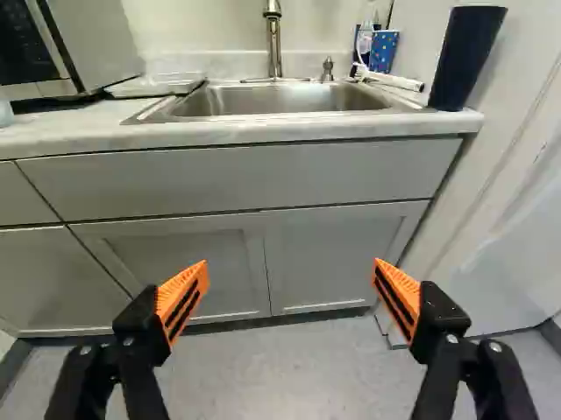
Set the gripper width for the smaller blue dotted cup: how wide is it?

8.3 centimeters

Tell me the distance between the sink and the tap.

17.3 centimeters

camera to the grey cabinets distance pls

65.3 centimeters

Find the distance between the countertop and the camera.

42.7 centimeters

